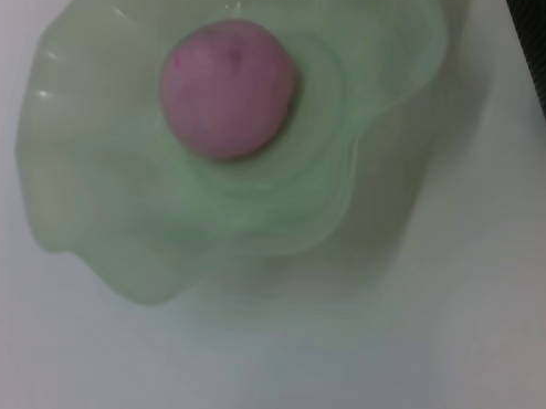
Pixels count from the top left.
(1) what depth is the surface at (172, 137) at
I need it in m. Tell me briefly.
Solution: The depth of the surface at (172, 137) is 0.348 meters.
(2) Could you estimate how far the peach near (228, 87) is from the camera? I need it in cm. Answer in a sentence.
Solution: From the lens, the peach near (228, 87) is about 29.1 centimeters away.
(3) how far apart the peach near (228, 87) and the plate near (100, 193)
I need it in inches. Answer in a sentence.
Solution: The actual distance between the peach near (228, 87) and the plate near (100, 193) is close to 3.3 inches.
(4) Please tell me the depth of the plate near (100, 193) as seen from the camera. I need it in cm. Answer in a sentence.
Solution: Along the camera's viewing axis, the plate near (100, 193) is 32.2 centimeters out.
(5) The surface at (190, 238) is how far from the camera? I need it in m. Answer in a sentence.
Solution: In this image, the depth of the surface at (190, 238) is roughly 0.318 meters.
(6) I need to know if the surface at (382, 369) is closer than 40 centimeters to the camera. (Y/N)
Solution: Y
